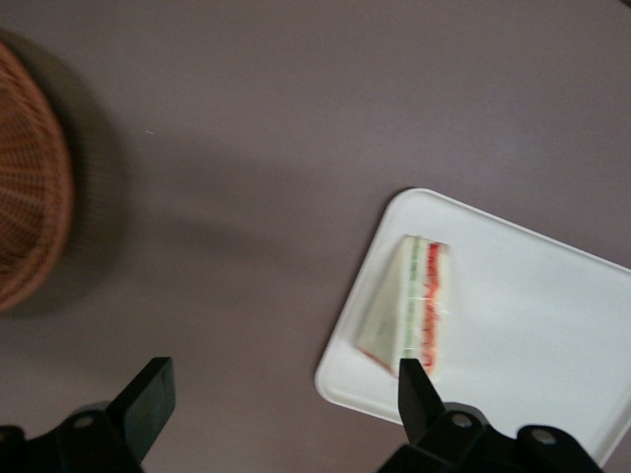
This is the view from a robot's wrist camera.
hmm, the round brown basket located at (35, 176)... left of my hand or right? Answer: Left.
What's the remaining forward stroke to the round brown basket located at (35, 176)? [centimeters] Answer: 22.9 cm.
